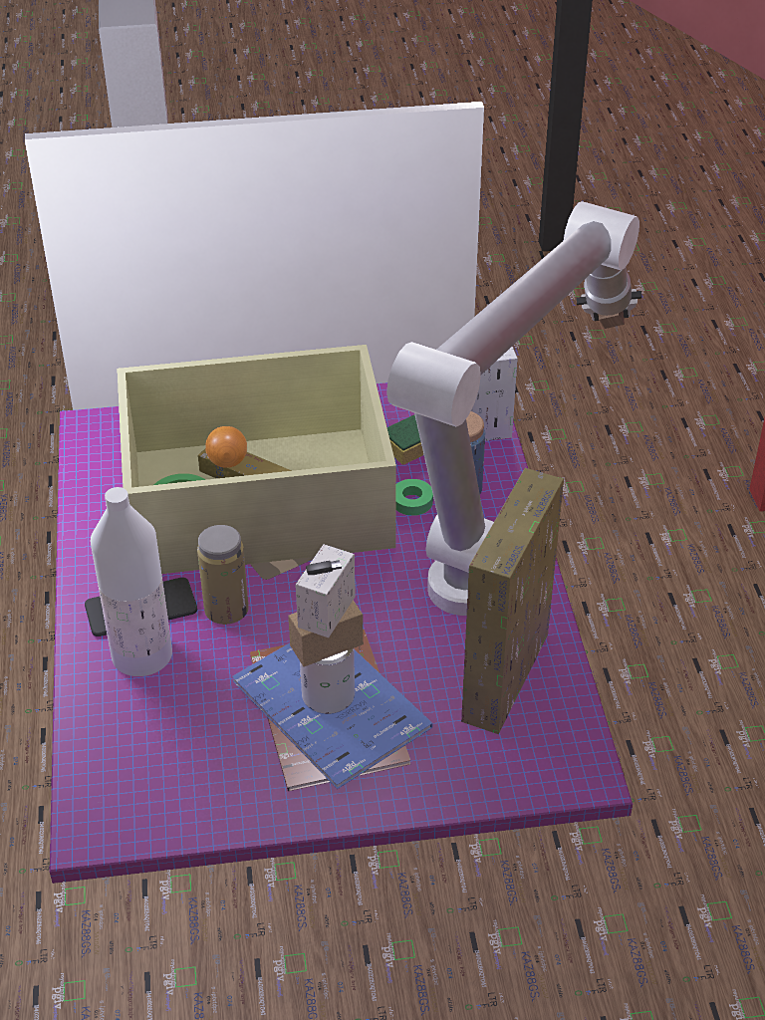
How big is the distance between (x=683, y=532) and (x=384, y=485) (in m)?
1.547

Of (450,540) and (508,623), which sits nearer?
(508,623)

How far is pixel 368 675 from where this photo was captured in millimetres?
2197

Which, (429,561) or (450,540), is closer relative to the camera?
(450,540)

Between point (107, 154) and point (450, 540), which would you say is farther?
point (107, 154)

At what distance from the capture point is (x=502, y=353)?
2042 mm

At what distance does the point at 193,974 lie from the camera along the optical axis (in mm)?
2844

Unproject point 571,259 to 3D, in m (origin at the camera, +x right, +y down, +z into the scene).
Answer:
(0.269, -0.357, 2.218)

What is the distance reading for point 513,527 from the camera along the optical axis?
2.001 m

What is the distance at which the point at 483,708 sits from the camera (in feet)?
6.960

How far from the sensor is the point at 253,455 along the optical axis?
2.515 meters

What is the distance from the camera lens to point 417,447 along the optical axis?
2.551 m

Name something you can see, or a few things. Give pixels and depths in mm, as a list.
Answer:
- jar (222, 574): 2218 mm
- box (510, 599): 1970 mm

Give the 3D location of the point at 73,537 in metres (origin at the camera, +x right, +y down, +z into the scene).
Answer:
(-0.483, 0.043, 2.434)

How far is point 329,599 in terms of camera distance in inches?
77.81

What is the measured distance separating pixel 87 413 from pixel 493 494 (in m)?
0.713

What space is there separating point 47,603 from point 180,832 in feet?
5.236

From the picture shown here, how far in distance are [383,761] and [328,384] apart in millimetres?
708
